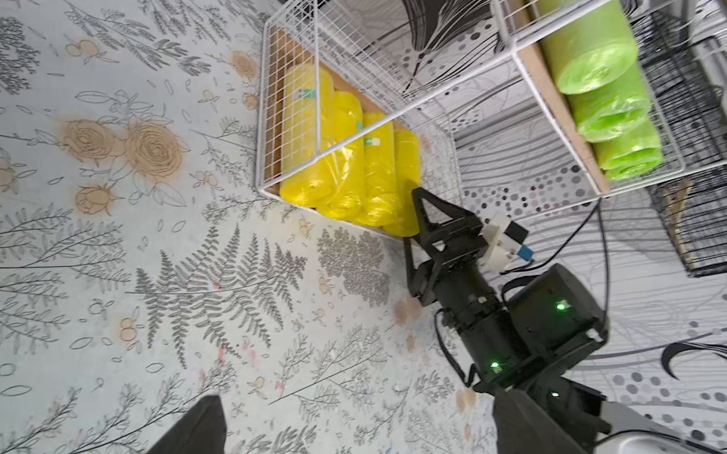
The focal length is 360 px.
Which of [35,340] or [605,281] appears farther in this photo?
[605,281]

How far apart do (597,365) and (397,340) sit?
1.397ft

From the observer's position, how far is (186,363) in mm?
254

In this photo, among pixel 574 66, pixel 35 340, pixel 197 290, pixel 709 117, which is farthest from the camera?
pixel 709 117

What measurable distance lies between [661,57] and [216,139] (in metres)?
0.741

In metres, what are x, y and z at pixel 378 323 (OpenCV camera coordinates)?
(0.017, 0.107, 0.436)

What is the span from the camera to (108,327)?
0.728 feet

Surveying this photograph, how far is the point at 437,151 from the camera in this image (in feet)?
2.366

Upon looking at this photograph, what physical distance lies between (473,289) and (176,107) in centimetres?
32.3

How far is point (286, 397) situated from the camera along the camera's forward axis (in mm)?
313

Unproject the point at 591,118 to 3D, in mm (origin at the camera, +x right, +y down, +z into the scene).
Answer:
(171, -77, 268)

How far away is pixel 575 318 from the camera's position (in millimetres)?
313

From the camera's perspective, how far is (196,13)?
1.070ft

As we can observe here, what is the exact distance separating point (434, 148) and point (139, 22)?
1.769 feet

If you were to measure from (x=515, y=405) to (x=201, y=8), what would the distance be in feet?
1.280

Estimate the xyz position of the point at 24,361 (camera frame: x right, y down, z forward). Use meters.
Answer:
(-0.179, 0.066, 0.190)

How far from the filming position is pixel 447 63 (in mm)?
630

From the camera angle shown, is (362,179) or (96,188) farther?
(362,179)

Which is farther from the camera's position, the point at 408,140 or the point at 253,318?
the point at 408,140

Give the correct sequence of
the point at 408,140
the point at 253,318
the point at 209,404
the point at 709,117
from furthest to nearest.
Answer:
the point at 709,117 > the point at 408,140 > the point at 253,318 > the point at 209,404

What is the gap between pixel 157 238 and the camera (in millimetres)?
255

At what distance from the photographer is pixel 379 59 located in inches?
23.40

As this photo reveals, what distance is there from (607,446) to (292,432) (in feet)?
0.846
